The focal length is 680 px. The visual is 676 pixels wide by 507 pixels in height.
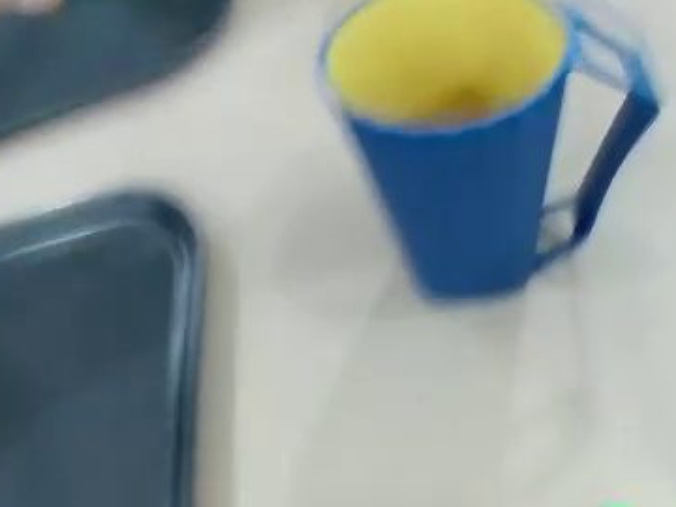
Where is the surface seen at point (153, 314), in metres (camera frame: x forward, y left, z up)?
(0.316, 0.088, -0.028)

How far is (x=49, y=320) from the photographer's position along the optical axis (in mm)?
332

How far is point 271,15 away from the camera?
0.43m

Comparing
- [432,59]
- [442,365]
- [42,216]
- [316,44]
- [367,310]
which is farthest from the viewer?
[316,44]

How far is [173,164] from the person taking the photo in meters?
0.37

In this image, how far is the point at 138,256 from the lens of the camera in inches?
13.33

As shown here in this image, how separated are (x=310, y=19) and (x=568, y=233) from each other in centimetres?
22.3

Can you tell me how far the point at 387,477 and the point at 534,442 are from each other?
5.8 centimetres

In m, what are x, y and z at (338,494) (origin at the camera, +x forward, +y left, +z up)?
(0.249, 0.001, -0.092)

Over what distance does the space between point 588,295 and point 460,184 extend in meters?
0.10

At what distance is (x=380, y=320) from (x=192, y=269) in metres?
0.09

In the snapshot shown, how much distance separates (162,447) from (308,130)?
17.9 cm

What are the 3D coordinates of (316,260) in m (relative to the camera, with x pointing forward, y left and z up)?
(0.312, 0.010, -0.003)

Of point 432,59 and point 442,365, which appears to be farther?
point 442,365

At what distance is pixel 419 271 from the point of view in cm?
26.8

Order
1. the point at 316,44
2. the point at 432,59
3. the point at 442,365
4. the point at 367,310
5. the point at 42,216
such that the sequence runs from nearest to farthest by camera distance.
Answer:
the point at 432,59
the point at 442,365
the point at 367,310
the point at 42,216
the point at 316,44

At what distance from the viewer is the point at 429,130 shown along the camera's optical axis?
18.1 centimetres

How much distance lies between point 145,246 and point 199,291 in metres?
0.06

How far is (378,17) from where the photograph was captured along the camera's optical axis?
22.6 centimetres

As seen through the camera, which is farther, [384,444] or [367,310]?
[367,310]

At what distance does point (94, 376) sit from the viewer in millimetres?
306

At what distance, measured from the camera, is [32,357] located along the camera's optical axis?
32.2 centimetres
